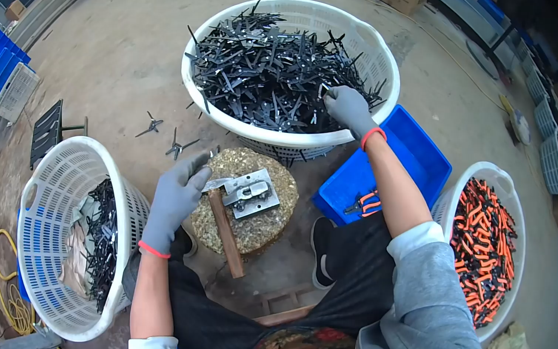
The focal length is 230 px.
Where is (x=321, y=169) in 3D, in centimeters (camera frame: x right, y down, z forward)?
(16.0, -2.1, 85.7)

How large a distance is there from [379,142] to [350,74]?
1.637 ft

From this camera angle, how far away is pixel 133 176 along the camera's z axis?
834 mm

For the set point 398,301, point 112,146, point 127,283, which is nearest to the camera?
point 398,301

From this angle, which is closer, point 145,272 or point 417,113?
point 145,272

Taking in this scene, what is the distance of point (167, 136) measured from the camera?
2.943ft

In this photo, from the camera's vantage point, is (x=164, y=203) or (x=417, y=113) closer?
(x=164, y=203)

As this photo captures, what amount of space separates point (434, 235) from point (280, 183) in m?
0.331

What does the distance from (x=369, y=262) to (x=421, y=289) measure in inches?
6.46

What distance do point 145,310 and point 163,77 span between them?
112.4 cm

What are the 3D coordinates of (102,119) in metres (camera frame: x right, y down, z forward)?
(-0.955, -0.345, 0.963)

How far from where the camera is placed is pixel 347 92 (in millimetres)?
385

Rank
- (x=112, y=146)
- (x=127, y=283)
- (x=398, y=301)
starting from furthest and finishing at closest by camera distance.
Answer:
1. (x=112, y=146)
2. (x=127, y=283)
3. (x=398, y=301)

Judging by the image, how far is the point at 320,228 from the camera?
0.756 m

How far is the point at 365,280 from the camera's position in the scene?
0.371 metres

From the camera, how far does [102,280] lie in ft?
1.598

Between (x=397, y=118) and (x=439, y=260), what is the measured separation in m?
0.721

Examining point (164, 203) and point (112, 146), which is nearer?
point (164, 203)

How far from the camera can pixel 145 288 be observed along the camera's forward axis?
248mm

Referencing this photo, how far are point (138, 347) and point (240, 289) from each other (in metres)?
0.539

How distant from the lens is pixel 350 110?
14.48 inches

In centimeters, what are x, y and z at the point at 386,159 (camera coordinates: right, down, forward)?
(16.9, -2.6, 33.0)

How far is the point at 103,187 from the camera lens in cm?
71.7
